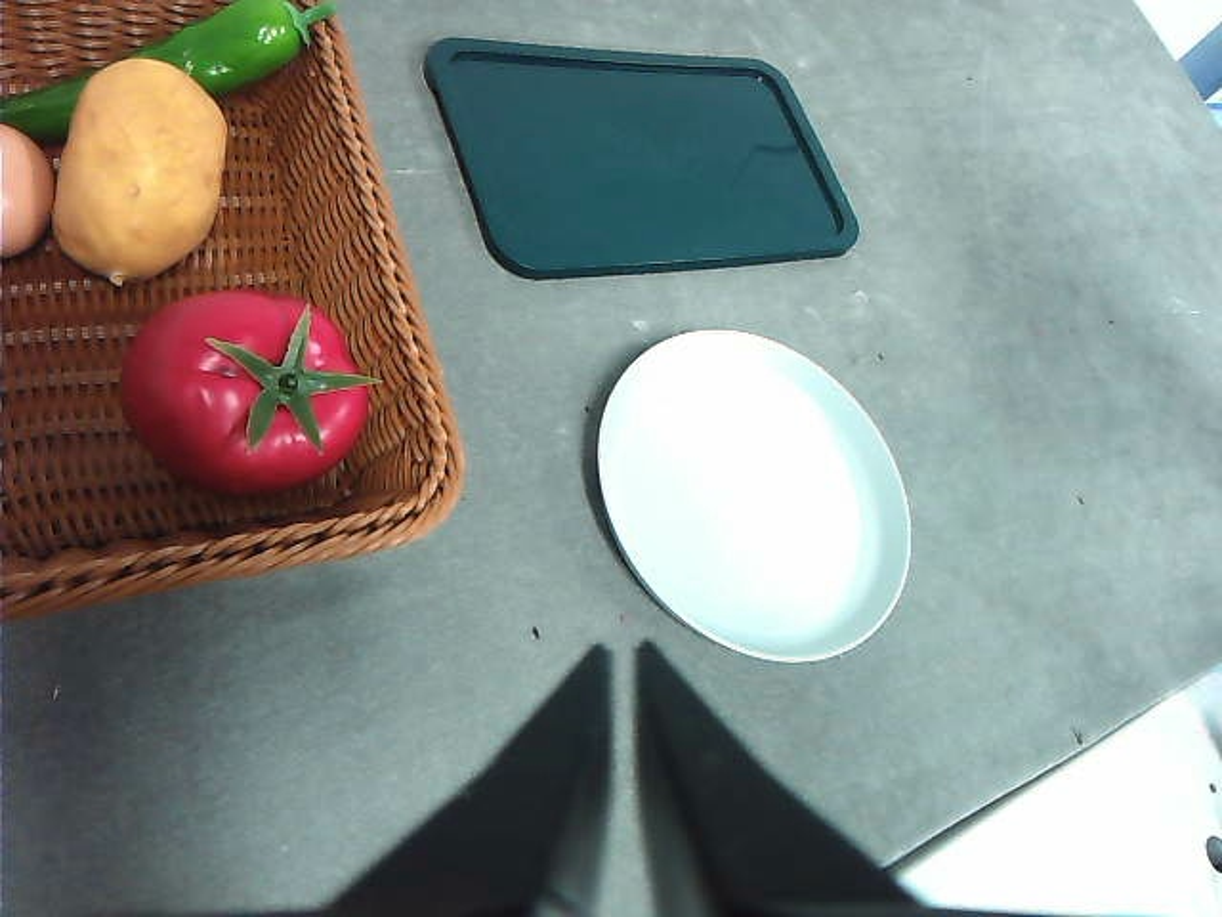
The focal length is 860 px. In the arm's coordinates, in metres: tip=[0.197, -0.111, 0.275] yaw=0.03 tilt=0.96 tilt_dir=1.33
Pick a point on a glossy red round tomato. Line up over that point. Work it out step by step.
Glossy red round tomato: pixel (245, 390)
Where the gripper would land: (386, 876)
Error right in the image ~ -0.080 m
Error up in the image ~ 0.142 m
Image right, in the arm's axes = (cos(yaw), sin(yaw)) = (cos(0.03), sin(0.03)) = (1.000, 0.030)
Image up, in the arm's axes = (-sin(yaw), cos(yaw)) = (-0.030, 1.000)
Move = error right * image right + error up * image up = -0.080 * (1.000, 0.030) + 0.142 * (-0.030, 1.000) = (-0.084, 0.140) m
New position = tip + move = (0.197, -0.111) + (-0.084, 0.140) = (0.113, 0.029) m
Length of the move = sqrt((-0.084)**2 + 0.140**2) = 0.163 m
Lined up before the move (within 0.02 m)? 0.163 >= 0.02, so no
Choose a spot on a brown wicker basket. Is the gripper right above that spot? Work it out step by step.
Brown wicker basket: pixel (390, 318)
Where the gripper would land: (386, 876)
Error right in the image ~ -0.036 m
Error up in the image ~ 0.203 m
Image right, in the arm's axes = (cos(yaw), sin(yaw)) = (cos(0.03), sin(0.03)) = (1.000, 0.030)
Image up, in the arm's axes = (-sin(yaw), cos(yaw)) = (-0.030, 1.000)
Move = error right * image right + error up * image up = -0.036 * (1.000, 0.030) + 0.203 * (-0.030, 1.000) = (-0.042, 0.202) m
New position = tip + move = (0.197, -0.111) + (-0.042, 0.202) = (0.155, 0.091) m
Length of the move = sqrt((-0.042)**2 + 0.202**2) = 0.206 m
Lined up (within 0.02 m)? 0.206 >= 0.02, so no
